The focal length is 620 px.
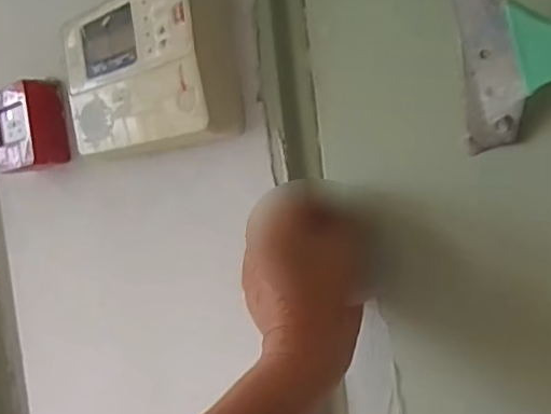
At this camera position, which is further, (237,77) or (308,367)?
(237,77)

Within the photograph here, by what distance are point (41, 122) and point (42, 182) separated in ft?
0.26

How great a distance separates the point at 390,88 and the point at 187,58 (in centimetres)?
14.2

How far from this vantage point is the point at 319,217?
381 mm

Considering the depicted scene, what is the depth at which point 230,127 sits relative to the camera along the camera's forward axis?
1.476 feet

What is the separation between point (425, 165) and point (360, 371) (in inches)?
5.62

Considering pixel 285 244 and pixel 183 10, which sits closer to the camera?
pixel 285 244

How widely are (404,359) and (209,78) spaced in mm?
230

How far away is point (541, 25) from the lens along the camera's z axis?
0.29 metres

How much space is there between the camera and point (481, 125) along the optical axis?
0.34 meters

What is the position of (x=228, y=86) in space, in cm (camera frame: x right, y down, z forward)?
(-3.4, -8.6, 44.6)

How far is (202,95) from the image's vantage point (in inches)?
17.23

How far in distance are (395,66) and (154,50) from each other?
0.17 meters

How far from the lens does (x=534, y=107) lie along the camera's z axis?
0.32 meters

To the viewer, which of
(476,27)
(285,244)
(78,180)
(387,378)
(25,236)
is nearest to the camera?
(476,27)

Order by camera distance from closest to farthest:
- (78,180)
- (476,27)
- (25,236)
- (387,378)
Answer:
(476,27), (387,378), (78,180), (25,236)

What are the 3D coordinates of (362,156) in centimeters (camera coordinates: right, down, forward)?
(5.7, -3.3, 41.9)

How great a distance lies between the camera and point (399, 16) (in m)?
0.41

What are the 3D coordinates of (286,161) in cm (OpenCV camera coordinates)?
(0.7, -3.2, 43.7)

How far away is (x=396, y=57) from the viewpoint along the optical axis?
41.0cm

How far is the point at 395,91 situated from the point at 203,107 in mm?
131

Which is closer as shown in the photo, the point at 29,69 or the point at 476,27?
the point at 476,27

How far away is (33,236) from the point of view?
687 mm
